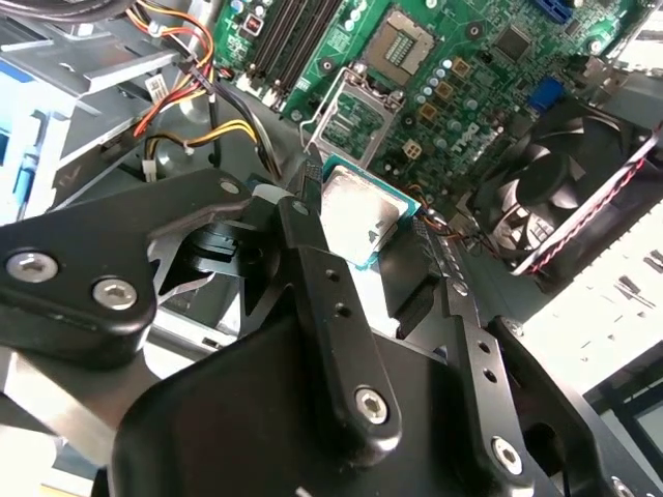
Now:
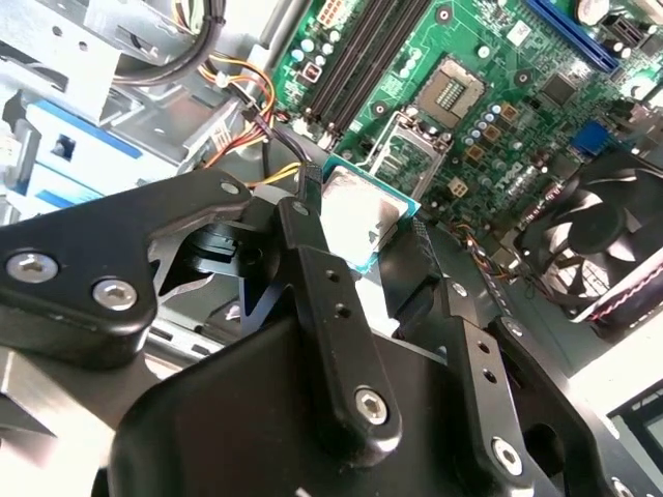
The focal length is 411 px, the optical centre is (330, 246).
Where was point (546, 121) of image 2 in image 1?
[501, 78]
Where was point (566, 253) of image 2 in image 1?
[519, 212]
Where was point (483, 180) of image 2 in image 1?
[438, 142]
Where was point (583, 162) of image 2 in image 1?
[537, 117]
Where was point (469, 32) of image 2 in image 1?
out of view
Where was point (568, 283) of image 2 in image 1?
[517, 239]
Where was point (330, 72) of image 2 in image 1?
[273, 25]
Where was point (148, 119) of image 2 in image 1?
[56, 54]
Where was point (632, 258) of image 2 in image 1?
[574, 205]
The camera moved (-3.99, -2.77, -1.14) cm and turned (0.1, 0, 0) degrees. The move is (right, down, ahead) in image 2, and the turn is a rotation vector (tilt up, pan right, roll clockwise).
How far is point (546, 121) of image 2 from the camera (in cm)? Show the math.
Match in image 1: (501, 78)
Lens distortion: small
Corrected for the turn = (501, 78) rotated by (-0.1, 0, 0) degrees = (501, 79)
Parallax in x = 501 - 546 = -45 px
Pixels from centre = 501 - 330 = 171 px
Depth = (focal length × move right - pixels from centre × move ahead) / parallax = (411 × (-3.99) - 171 × (-1.14)) / (-45) = (-1639.89 - (-194.94)) / (-45) = -1444.95 / (-45) = 32.1 cm
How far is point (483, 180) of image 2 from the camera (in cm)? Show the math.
Match in image 1: (438, 142)
Lens distortion: small
Corrected for the turn = (438, 142) rotated by (-0.1, 0, 0) degrees = (438, 143)
Parallax in x = 438 - 483 = -45 px
Pixels from centre = 438 - 330 = 108 px
Depth = (focal length × move right - pixels from centre × move ahead) / parallax = (411 × (-3.99) - 108 × (-1.14)) / (-45) = (-1639.89 - (-123.12)) / (-45) = -1516.77 / (-45) = 33.7 cm
